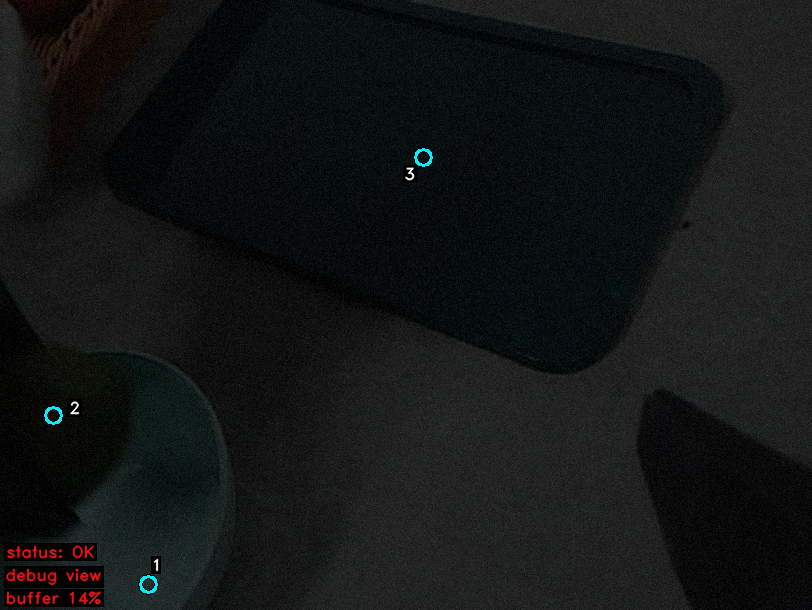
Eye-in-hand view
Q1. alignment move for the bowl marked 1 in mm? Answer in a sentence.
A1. To line the gripper up with the bowl marked 1, it should move 48 mm to the left and 200 mm down.

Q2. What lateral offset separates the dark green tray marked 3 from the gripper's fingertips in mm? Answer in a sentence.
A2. The horizontal offset in the image from the tool tip to the dark green tray marked 3 is 69 mm to the right.

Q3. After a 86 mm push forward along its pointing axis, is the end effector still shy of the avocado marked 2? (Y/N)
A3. Y

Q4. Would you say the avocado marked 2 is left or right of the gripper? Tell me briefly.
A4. The avocado marked 2 lies to the gripper's left.

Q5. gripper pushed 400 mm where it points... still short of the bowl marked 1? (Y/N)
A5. N

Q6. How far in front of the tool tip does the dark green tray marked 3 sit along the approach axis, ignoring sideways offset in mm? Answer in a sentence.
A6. The dark green tray marked 3 lies ahead of the gripper tips, along the gripper axis, by 328 mm.

